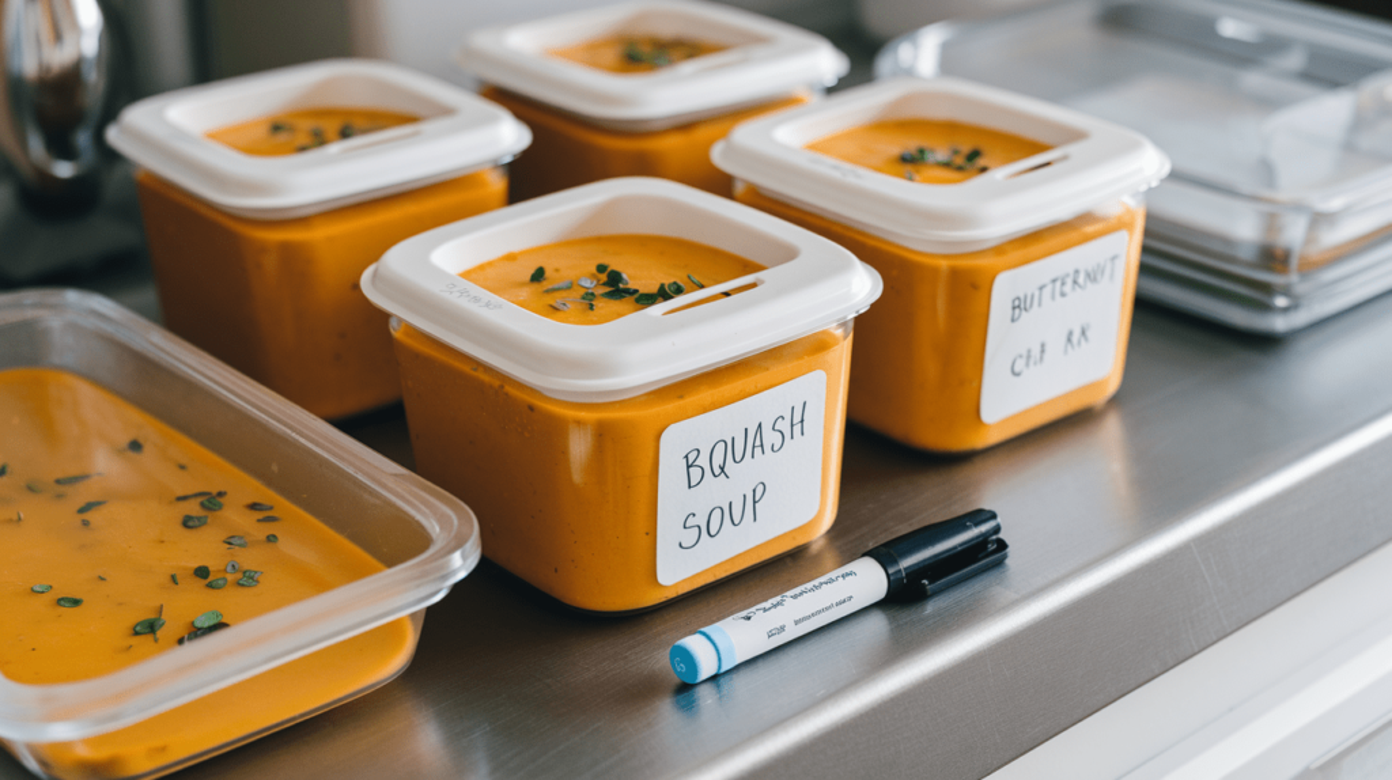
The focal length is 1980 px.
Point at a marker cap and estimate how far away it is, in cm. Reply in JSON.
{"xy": [941, 553], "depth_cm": 70.5}
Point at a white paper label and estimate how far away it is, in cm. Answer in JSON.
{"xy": [738, 477], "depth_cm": 67.5}
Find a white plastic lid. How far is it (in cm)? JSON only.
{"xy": [634, 337], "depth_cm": 63.6}
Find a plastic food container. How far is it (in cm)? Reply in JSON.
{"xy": [631, 396], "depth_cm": 64.4}
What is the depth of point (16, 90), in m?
0.850
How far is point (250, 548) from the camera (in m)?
0.671
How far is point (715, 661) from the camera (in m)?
0.655
